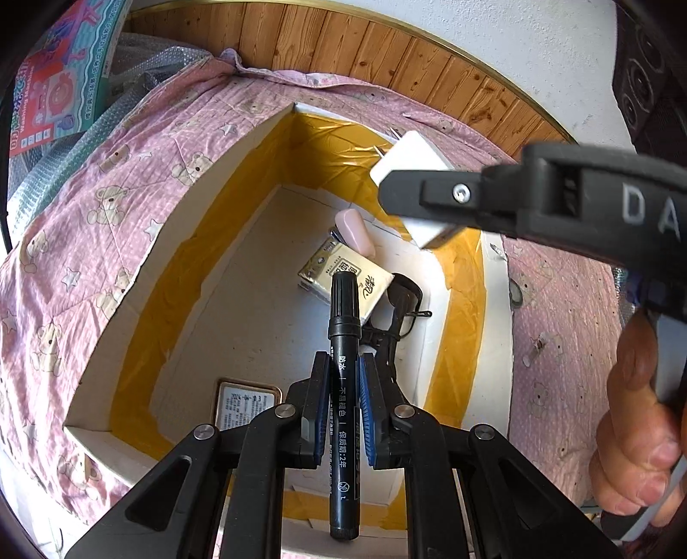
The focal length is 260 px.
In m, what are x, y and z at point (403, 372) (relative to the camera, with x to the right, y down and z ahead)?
(0.059, 0.079, 0.248)

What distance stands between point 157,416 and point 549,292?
607mm

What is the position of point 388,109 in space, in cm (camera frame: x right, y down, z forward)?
(10.1, -40.8, 48.2)

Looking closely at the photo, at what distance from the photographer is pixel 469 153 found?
1.721 ft

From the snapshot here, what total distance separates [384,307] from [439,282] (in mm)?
87

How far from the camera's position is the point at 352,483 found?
9.3 centimetres

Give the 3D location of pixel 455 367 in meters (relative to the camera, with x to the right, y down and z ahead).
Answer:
(0.092, 0.062, 0.197)

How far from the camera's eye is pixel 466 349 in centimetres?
19.2

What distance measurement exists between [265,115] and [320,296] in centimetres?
32.4

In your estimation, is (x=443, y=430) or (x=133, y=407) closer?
(x=443, y=430)

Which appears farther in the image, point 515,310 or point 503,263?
point 515,310

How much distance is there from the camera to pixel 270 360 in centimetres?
21.7

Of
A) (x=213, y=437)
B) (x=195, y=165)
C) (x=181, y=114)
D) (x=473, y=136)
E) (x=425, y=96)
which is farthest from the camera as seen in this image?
(x=473, y=136)

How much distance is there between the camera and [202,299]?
207 millimetres

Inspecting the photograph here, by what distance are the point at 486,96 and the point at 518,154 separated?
190 millimetres

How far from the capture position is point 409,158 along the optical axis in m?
0.093

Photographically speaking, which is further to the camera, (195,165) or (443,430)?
(195,165)

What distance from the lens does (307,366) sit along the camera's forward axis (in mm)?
225

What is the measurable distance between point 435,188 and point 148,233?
29.0 cm

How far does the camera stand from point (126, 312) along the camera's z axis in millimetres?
103

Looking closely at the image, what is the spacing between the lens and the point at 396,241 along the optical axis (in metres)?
0.320

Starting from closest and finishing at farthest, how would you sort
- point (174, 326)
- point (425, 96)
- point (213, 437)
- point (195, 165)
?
point (213, 437), point (174, 326), point (195, 165), point (425, 96)

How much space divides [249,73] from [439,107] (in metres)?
0.442
